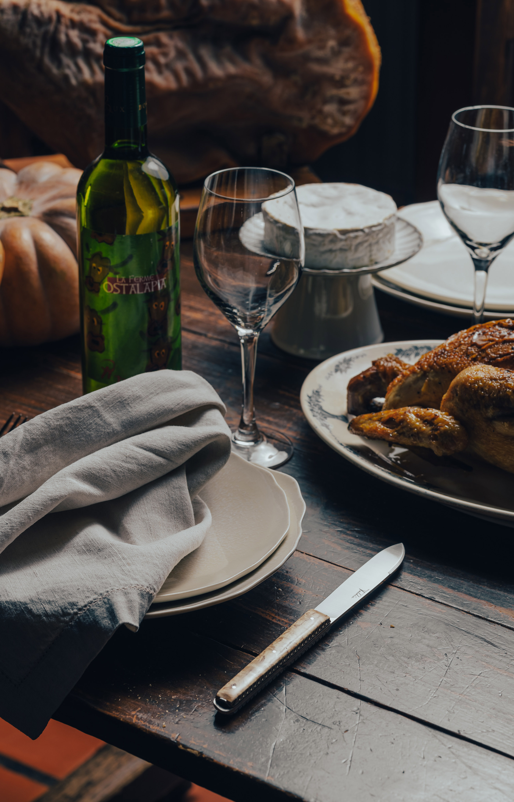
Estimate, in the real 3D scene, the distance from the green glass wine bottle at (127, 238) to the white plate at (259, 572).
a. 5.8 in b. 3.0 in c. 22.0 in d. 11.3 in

d

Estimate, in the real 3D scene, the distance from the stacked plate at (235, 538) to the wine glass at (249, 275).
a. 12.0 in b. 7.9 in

b

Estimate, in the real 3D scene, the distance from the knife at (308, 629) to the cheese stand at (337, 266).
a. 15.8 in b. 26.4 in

a

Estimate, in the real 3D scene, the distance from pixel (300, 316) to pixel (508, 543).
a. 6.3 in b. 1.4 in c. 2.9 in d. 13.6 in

d

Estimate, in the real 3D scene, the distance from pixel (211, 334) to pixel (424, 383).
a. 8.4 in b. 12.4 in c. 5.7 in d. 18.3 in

b

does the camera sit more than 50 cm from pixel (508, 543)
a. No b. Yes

b

